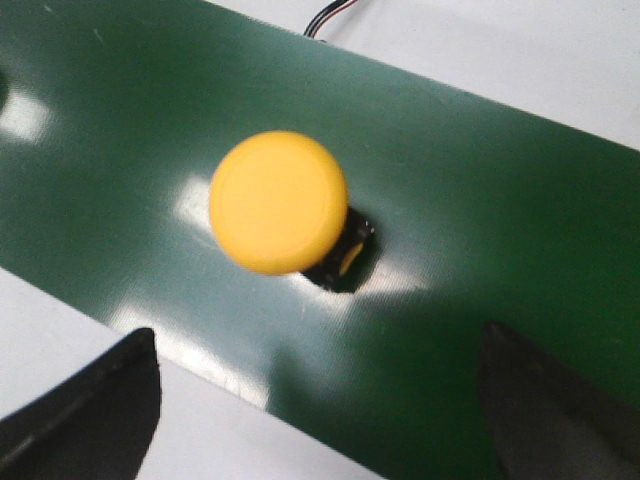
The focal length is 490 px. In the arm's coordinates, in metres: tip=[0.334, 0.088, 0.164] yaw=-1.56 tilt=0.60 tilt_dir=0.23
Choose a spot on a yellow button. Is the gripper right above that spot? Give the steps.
Yellow button: pixel (278, 200)
Where the gripper would land: (359, 353)
Error right in the picture ≈ -0.011 m
Error up in the picture ≈ 0.039 m
Picture right, in the arm's axes = (cos(yaw), sin(yaw)) = (cos(-1.56), sin(-1.56)) = (0.011, -1.000)
Picture up, in the arm's axes = (-sin(yaw), cos(yaw)) = (1.000, 0.011)
Move = error right · picture right + error up · picture up = -0.011 · (0.011, -1.000) + 0.039 · (1.000, 0.011) = (0.039, 0.011) m
Goal = tip + move = (0.334, 0.088) + (0.039, 0.011) = (0.373, 0.099) m
Distance to move = √(0.039² + 0.011²) = 0.041 m
Lined up (within 0.02 m)? 0.041 ≥ 0.02, so no
